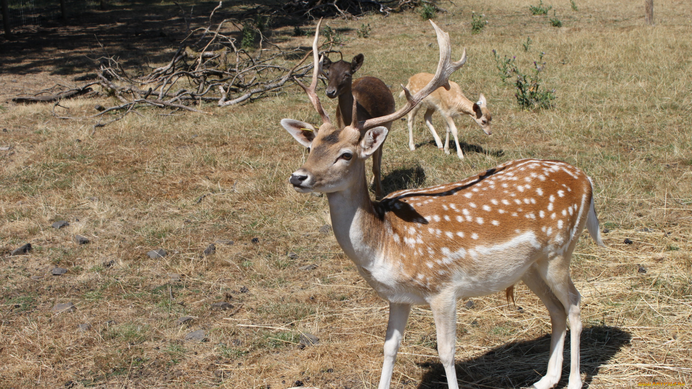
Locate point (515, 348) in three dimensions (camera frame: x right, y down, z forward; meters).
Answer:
(1.23, 1.12, 4.00)

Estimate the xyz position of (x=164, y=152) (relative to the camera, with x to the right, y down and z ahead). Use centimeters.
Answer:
(-259, -60, 786)

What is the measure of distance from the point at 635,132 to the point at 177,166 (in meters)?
6.37

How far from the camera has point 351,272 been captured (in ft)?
16.7

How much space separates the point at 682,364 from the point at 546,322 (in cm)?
93

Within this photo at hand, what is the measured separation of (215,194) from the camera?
661 cm

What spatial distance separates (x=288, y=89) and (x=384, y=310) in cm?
796

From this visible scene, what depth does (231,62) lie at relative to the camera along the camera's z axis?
1448 centimetres

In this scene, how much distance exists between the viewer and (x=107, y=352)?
3.93 meters

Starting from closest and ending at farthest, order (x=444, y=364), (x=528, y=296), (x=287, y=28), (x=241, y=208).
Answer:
(x=444, y=364), (x=528, y=296), (x=241, y=208), (x=287, y=28)

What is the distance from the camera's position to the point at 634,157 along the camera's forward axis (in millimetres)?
6973

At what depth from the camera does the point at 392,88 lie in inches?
437

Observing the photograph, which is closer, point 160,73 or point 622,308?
point 622,308

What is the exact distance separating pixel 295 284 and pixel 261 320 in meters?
0.58

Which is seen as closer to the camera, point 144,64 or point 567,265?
point 567,265

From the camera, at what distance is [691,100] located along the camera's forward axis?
28.6 feet

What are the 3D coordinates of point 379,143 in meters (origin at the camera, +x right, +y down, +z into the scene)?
(0.19, -0.30, 3.20)

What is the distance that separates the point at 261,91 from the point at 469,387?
842cm

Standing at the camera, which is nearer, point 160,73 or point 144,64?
point 160,73

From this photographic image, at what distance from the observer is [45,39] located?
19.1 m

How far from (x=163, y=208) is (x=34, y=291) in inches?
72.6

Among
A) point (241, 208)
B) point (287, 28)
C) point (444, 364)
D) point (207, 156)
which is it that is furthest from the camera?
point (287, 28)

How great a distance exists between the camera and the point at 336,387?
363cm
